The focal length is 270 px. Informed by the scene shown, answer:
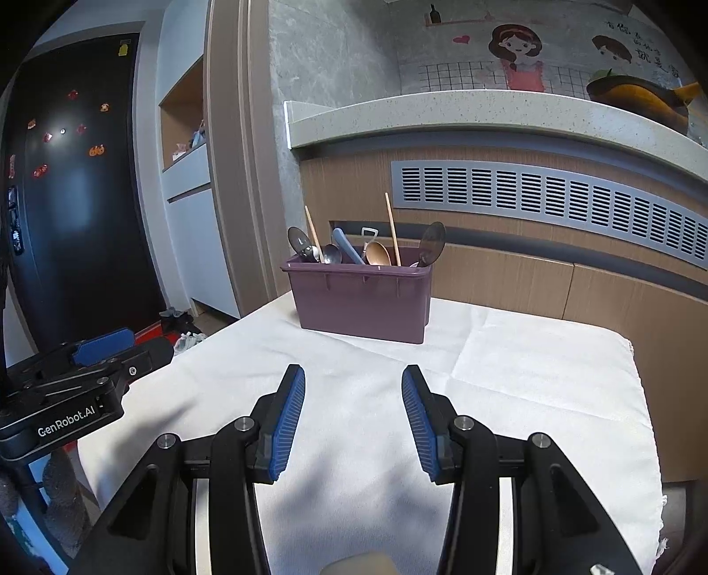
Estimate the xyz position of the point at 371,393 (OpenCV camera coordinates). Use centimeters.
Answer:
(1.9, 9.7, 27.1)

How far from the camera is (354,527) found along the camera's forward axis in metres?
0.143

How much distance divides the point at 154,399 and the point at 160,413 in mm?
32

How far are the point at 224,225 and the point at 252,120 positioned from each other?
235 millimetres

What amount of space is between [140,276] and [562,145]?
201.6 cm

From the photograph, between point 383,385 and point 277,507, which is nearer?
point 277,507

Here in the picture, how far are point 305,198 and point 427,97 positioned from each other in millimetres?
320

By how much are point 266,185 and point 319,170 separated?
4.42 inches

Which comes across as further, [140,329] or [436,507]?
[140,329]

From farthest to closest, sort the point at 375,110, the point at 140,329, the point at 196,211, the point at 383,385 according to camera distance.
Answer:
1. the point at 140,329
2. the point at 196,211
3. the point at 375,110
4. the point at 383,385

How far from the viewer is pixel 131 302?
1.350 metres

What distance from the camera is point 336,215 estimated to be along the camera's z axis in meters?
0.508

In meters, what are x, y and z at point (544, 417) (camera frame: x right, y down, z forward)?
(0.187, 0.115, 0.200)

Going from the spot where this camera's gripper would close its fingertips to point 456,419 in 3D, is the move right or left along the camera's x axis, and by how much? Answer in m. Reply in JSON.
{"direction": "right", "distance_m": 0.033}

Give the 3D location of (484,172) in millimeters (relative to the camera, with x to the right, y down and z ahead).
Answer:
(189, -183, 330)

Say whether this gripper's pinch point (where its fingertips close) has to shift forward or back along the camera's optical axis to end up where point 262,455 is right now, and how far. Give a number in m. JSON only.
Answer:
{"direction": "back", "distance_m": 0.062}

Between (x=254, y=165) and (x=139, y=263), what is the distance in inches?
60.34

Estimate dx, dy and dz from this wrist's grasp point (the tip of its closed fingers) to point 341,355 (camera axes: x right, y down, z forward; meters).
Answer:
(-0.016, 0.033, 0.205)

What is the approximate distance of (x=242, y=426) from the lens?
7.7 cm

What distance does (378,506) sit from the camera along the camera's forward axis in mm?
159

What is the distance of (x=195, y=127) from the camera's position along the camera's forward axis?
1239 mm

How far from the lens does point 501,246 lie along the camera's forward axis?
0.369 metres

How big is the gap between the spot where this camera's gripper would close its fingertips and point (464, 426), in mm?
64

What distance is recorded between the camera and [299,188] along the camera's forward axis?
519 millimetres

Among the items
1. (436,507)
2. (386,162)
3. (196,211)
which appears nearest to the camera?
(436,507)

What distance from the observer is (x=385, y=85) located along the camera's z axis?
70.2 cm

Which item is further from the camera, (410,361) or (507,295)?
(507,295)
